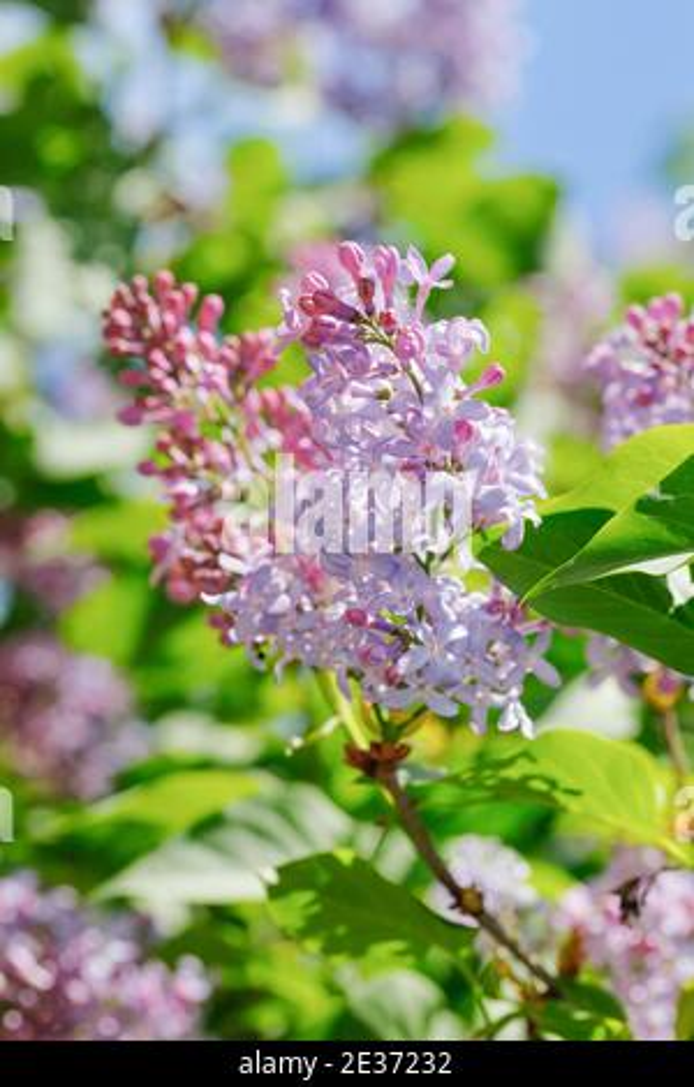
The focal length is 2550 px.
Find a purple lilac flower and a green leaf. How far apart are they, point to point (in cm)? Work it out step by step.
Purple lilac flower: pixel (338, 433), depth ≈ 45.9 cm
Green leaf: pixel (234, 849), depth ≈ 63.5 cm
Gap across the image ≈ 10.0 cm
Depth gap = 63.5 - 45.9 = 17.6 cm
Total distance = √(gap across the image² + depth gap²) = √(10.0² + 17.6²) = 20.2 cm
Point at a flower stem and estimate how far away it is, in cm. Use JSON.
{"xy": [449, 882], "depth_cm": 51.4}
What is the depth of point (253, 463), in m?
0.525
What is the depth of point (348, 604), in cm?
47.2
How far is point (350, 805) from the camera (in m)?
0.642
